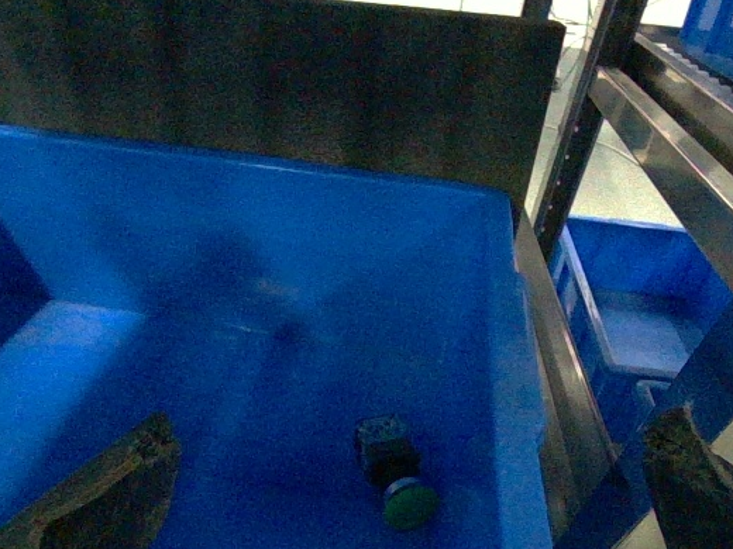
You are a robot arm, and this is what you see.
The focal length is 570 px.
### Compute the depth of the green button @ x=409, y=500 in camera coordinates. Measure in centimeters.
34.7

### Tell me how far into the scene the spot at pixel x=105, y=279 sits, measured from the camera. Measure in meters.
0.504

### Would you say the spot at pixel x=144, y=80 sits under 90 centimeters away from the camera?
yes

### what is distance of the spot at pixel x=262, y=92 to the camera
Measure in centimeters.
41.0

